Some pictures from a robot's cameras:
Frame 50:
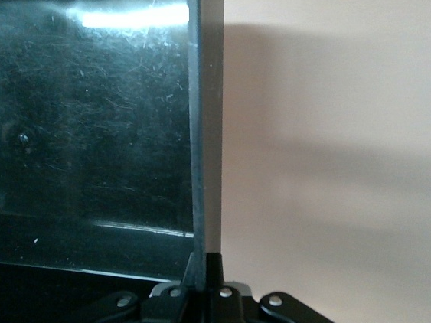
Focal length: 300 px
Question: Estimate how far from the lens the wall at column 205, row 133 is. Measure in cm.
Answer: 11.6 centimetres

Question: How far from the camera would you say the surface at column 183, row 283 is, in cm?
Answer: 12.8 centimetres

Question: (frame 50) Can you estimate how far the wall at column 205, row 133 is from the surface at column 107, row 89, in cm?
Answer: 11.6 centimetres

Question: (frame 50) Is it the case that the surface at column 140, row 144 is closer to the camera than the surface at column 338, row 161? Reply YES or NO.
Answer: YES

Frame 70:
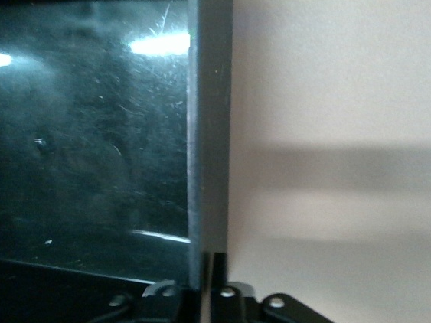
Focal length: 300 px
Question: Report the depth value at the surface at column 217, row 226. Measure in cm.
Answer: 16.1 centimetres

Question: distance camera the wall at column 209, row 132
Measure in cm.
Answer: 12.6 centimetres

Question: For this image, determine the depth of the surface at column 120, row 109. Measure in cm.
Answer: 21.5 centimetres

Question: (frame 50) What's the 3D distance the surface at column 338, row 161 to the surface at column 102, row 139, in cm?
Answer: 19.5 centimetres

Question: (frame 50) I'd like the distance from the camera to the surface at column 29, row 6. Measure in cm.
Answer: 19.5 centimetres

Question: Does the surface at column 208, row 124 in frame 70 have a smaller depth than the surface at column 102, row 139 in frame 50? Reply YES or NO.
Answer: YES

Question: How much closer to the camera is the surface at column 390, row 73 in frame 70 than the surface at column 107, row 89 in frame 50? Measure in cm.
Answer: 3.2 centimetres

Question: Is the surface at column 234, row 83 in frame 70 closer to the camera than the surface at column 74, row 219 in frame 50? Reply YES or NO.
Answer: YES

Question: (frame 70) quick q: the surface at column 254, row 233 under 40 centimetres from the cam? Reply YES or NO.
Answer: YES

